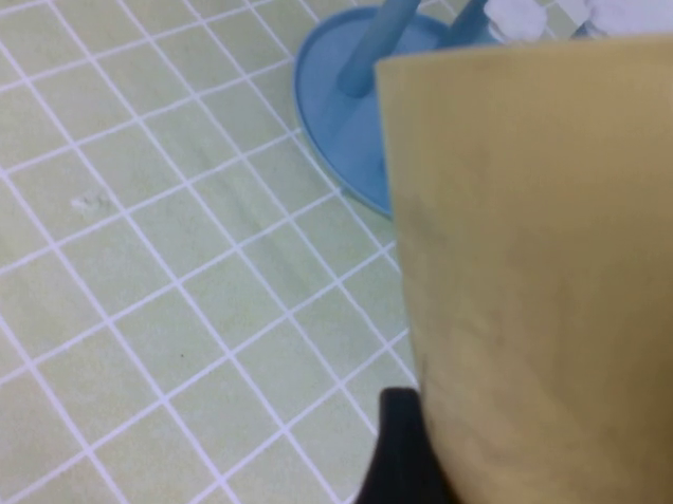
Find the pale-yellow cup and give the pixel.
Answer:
(538,263)

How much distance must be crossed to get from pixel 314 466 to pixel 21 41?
261mm

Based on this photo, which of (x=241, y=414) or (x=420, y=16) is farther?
(x=420, y=16)

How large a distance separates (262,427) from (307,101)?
189mm

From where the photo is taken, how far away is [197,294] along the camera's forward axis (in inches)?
12.27

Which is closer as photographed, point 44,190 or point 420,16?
point 44,190

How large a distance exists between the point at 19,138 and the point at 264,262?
0.434 feet

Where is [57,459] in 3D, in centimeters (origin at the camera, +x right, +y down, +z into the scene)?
(-11.5, 8.6, 26.4)

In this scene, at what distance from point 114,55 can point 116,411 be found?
7.52 inches

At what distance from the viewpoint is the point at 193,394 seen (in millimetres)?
292

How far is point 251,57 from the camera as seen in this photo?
14.91 inches

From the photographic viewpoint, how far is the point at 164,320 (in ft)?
0.987

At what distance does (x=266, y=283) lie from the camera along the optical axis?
12.82 inches

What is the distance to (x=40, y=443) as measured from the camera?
0.264 meters

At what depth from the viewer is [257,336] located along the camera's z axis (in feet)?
1.029

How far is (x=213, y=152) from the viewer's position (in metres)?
0.345

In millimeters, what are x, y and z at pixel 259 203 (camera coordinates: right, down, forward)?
(-41, -26, 342)
